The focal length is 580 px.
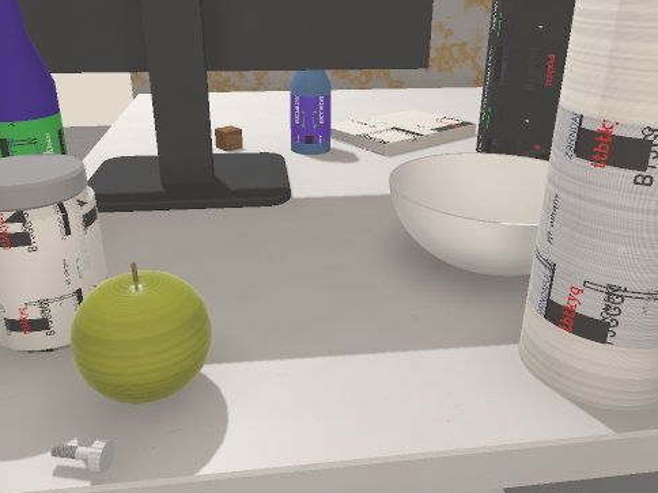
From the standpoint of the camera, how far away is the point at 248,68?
1.999 ft

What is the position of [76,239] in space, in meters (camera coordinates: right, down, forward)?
(-0.150, -0.004, 0.345)

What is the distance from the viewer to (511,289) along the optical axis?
0.441 metres

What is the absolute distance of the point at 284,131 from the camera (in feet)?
2.891

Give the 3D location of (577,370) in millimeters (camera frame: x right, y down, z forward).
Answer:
(135, 67, 321)

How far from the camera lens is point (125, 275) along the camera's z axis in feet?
1.032

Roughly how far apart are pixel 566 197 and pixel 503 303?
140mm

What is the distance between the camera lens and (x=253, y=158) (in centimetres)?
71.4

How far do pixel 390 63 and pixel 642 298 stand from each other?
0.412 metres

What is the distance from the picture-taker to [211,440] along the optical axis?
0.297 metres

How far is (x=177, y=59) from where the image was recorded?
0.572 meters

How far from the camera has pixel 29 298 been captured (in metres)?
0.340

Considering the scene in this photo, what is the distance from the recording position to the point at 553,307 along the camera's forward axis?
0.322 meters

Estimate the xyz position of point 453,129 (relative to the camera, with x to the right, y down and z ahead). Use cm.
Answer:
(17.8, -16.8, 83.3)
